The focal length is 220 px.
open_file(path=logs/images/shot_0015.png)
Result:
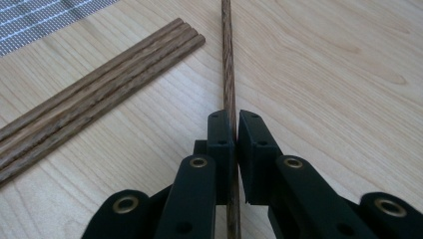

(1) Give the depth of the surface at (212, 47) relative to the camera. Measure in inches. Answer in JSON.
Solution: {"answer_in": 6.3}
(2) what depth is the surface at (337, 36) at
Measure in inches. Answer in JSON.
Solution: {"answer_in": 7.2}
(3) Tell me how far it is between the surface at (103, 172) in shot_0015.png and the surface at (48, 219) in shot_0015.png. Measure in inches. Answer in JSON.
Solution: {"answer_in": 1.2}
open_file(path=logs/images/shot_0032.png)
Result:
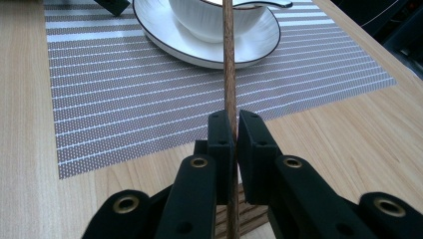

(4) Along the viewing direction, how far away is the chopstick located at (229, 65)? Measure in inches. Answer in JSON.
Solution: {"answer_in": 4.8}
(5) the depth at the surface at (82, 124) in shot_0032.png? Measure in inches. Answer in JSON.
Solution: {"answer_in": 7.1}
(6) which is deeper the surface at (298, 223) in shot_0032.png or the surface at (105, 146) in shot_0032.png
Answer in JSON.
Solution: {"answer": "surface at (105, 146) in shot_0032.png"}
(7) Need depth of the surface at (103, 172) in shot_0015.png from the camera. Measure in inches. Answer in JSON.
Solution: {"answer_in": 4.4}
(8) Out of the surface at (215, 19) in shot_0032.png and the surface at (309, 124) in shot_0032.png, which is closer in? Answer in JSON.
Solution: {"answer": "surface at (215, 19) in shot_0032.png"}
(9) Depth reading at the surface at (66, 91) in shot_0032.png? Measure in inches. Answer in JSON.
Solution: {"answer_in": 7.6}
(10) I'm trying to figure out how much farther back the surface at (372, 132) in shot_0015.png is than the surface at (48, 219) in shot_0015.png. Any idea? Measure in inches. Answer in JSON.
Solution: {"answer_in": 1.7}
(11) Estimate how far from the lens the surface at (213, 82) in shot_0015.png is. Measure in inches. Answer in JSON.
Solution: {"answer_in": 5.8}
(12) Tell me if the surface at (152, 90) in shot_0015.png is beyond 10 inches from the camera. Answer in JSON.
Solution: {"answer": false}
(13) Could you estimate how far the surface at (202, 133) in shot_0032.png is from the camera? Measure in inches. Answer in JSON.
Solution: {"answer_in": 7.9}
